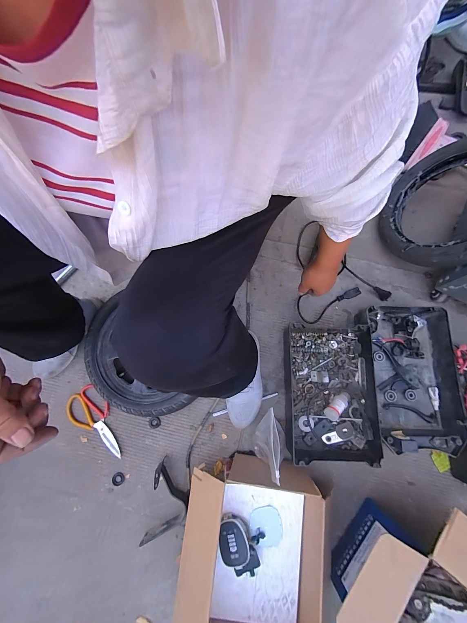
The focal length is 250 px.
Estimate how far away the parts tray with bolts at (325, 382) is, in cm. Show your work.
Endpoints: (330, 328), (335, 461)
Actual size ~ 34.7 cm
Size in the image = sqrt((335 - 330)**2 + (461 - 328)**2) = 133 px
Depth = focal length * actual size / size in the image = 250 * 34.7 / 133 = 65.2 cm
